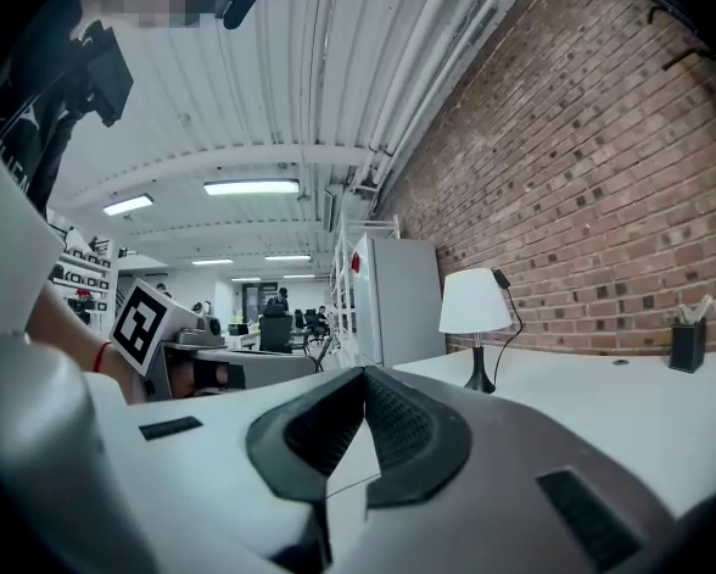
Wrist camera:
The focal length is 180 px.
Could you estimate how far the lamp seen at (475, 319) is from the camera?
Around 42 centimeters
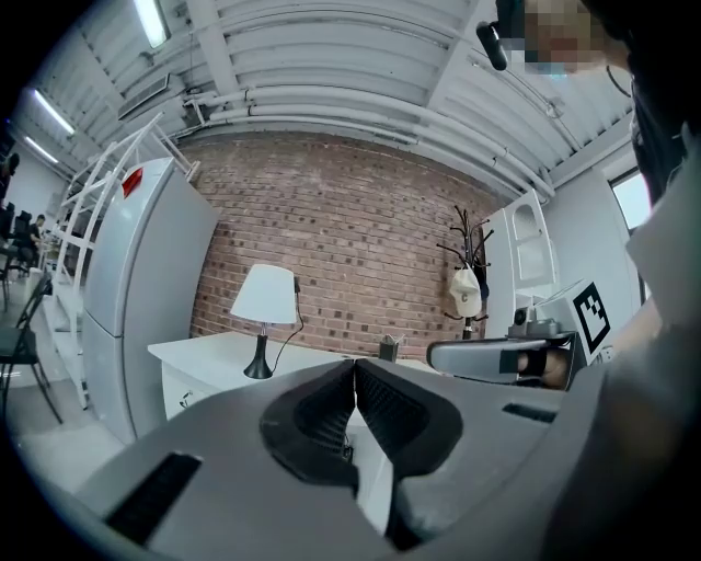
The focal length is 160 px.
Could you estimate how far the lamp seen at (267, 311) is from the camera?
Around 43 centimeters
